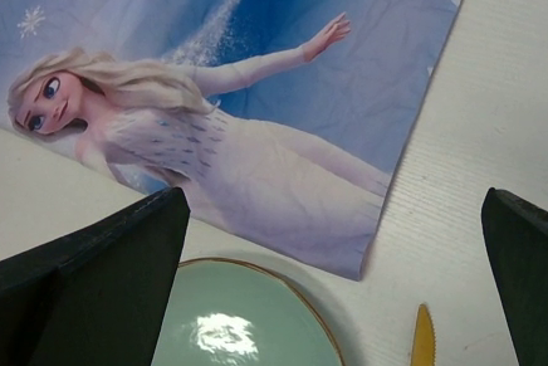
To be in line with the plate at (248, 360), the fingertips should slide 2.3 in left.
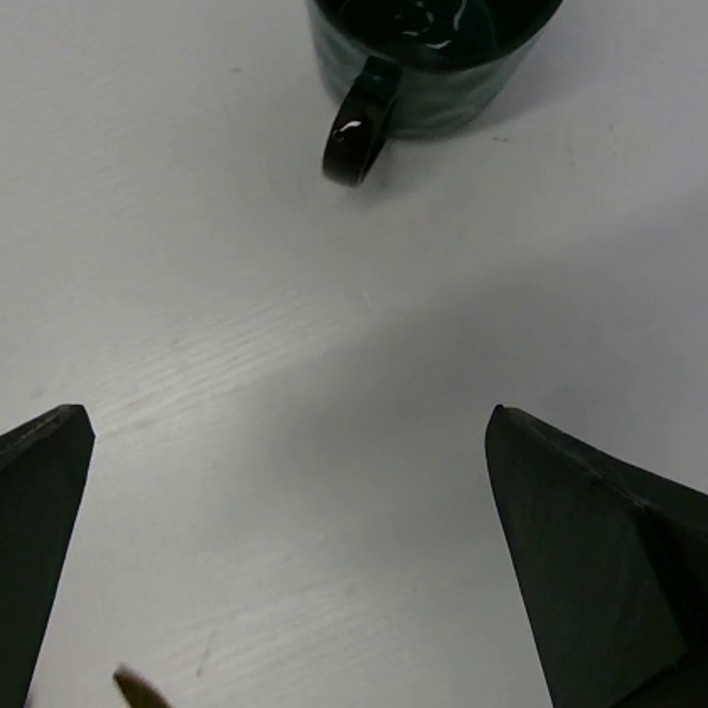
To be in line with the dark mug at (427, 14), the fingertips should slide 2.4 in right.
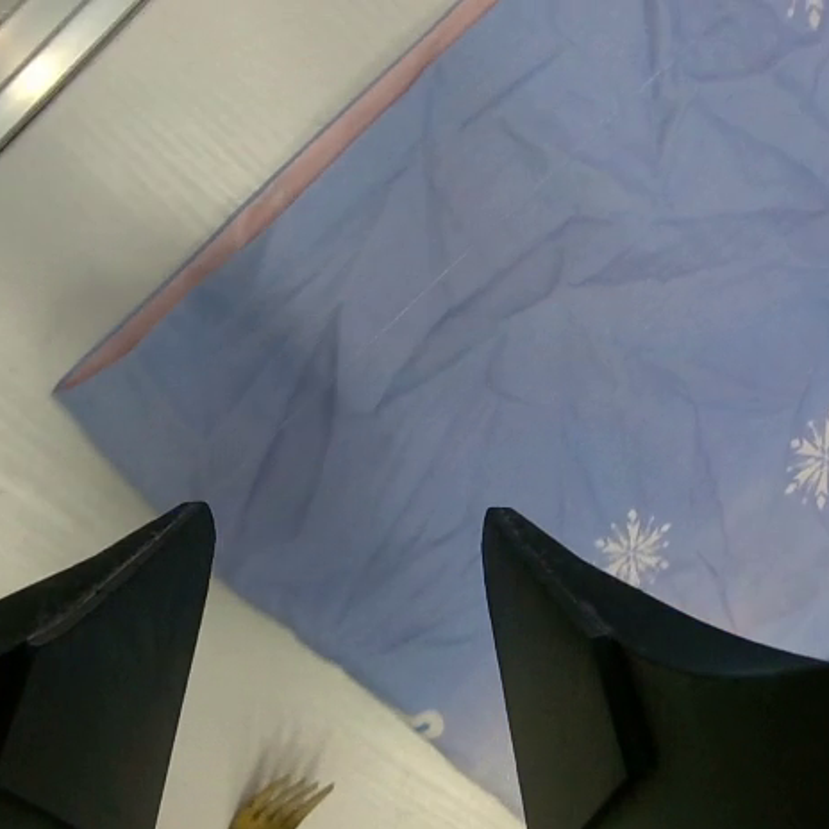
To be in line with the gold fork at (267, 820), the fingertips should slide 1.3 in left.
